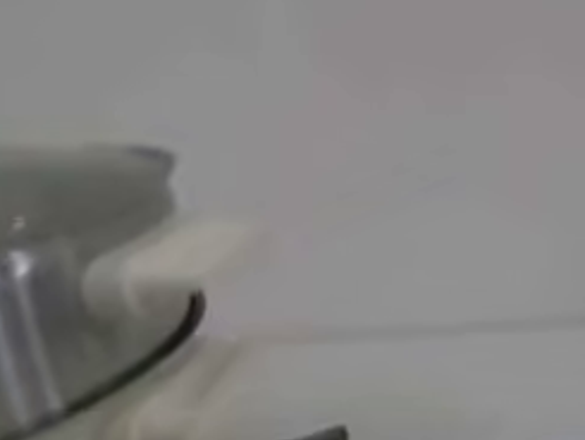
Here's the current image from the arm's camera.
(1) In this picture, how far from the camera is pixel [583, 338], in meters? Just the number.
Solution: 0.643
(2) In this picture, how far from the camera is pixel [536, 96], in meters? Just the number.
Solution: 0.646
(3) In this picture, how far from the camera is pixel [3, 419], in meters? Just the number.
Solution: 0.297
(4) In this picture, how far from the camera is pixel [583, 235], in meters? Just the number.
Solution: 0.665
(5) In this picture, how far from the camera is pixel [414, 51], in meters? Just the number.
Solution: 0.662
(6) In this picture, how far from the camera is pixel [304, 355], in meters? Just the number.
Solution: 0.704
